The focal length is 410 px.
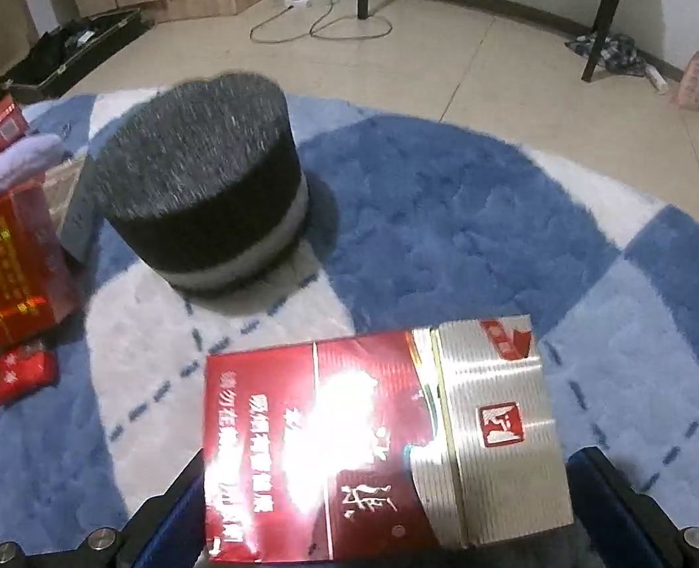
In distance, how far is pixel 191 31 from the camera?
1.40 metres

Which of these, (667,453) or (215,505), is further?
(667,453)

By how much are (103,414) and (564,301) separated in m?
0.21

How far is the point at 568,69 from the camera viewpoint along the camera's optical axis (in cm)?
115.4

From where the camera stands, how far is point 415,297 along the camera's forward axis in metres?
0.16

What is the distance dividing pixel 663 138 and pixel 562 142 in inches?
17.90

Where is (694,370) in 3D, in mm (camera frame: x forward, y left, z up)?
(127, -147, -33)

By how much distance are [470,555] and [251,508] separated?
0.08 m

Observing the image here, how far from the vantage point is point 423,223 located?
17.8 cm

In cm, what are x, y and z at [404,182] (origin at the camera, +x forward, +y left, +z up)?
(19.1, -2.5, 4.9)

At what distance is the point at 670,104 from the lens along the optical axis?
1096mm

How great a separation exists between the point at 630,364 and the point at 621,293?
3.3 centimetres

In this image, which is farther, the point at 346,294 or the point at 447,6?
the point at 447,6

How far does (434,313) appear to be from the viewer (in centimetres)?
15.8

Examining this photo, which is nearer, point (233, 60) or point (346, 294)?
point (346, 294)

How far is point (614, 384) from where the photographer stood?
0.434 ft

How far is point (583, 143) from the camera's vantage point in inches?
37.12

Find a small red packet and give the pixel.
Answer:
[6,378]
